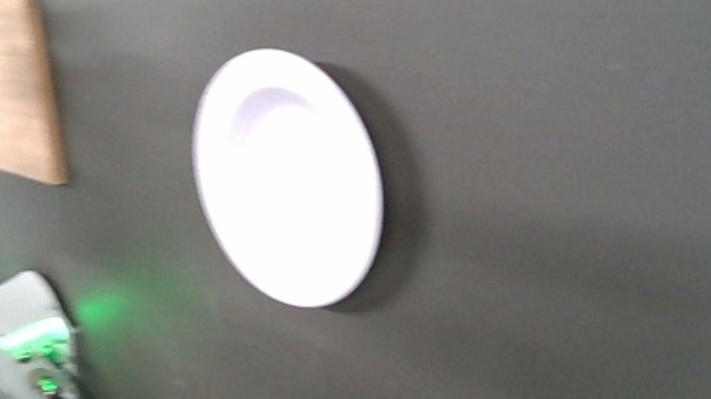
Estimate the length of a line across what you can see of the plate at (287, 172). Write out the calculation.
Real span ≈ 21.7 cm
Opposite edges: (246, 53), (329, 303)
Span in pixels = √((329 - 246)² + (303 - 53)²) = 263 px
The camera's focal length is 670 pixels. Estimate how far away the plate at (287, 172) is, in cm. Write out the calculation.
Depth = focal length · real span / span in pixels = 670 · 21.7 / 263 = 55.3 cm
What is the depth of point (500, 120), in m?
0.455
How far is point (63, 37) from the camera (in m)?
0.796
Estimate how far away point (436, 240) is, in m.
0.518
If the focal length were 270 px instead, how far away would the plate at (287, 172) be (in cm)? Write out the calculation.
Depth = focal length · real span / span in pixels = 270 · 21.7 / 263 = 22.3 cm
